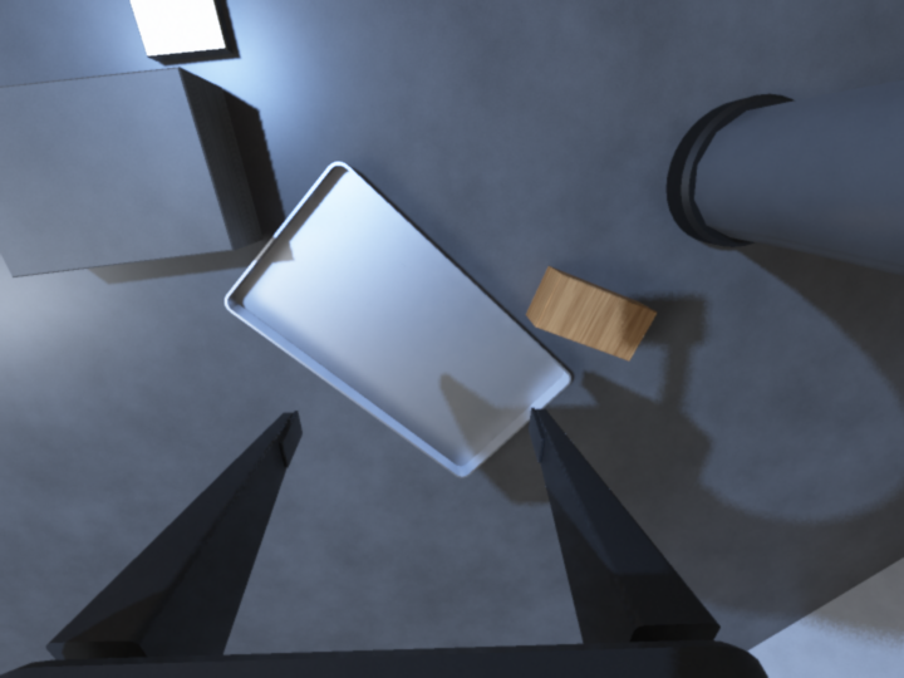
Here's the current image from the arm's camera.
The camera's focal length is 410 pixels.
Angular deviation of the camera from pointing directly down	21 degrees
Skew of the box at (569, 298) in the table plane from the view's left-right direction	22 degrees
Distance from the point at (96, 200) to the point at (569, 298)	27 cm
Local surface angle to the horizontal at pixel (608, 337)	0 degrees
